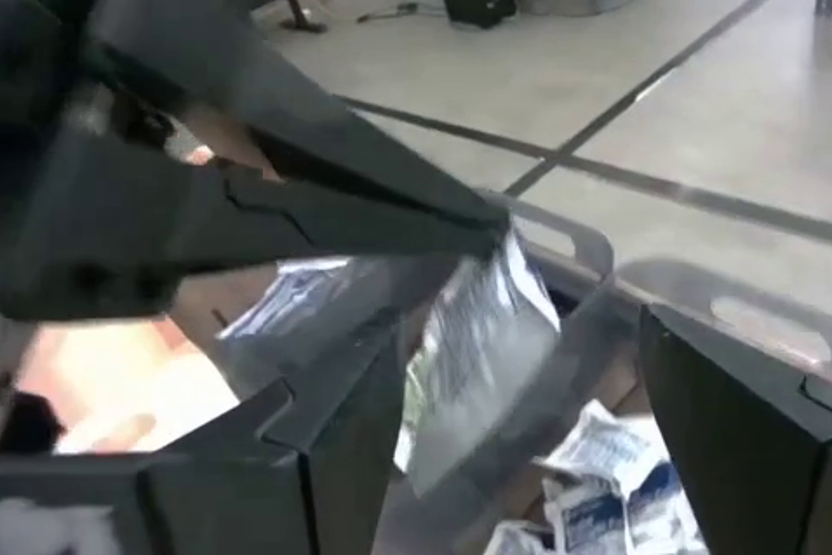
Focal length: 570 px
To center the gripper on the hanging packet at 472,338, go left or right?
Left, I think.
